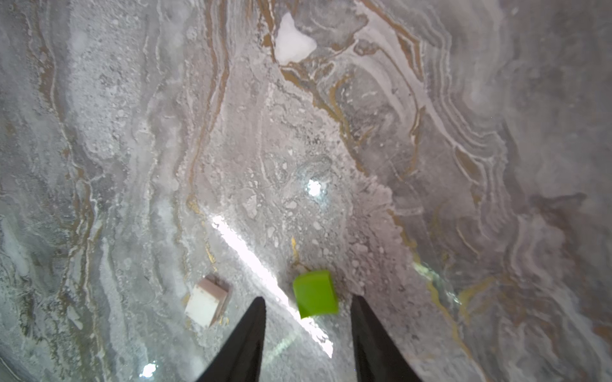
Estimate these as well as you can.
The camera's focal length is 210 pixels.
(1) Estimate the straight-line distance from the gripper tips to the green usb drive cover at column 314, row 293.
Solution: 0.3 in
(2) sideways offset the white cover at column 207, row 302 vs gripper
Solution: Left by 2.0 in
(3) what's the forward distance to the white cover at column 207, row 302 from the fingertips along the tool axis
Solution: 0.4 in
